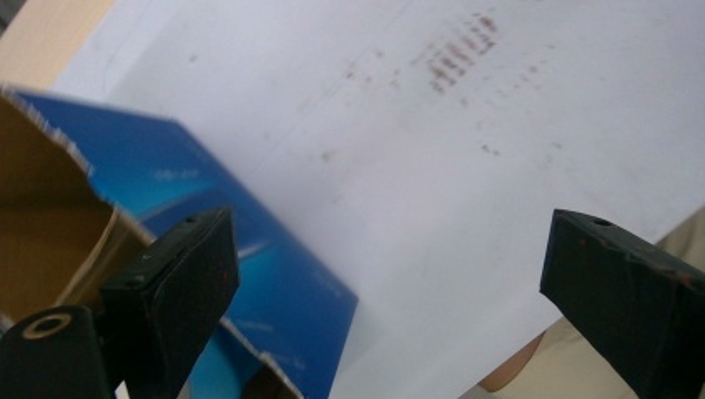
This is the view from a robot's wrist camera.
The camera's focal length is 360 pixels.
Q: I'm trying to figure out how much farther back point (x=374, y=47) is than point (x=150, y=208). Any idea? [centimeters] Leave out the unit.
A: 11.9
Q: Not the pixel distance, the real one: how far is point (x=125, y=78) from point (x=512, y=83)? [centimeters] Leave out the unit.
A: 35.5
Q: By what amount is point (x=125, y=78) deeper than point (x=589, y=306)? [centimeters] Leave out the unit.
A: 25.8
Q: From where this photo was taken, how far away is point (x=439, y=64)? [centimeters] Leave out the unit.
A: 31.5
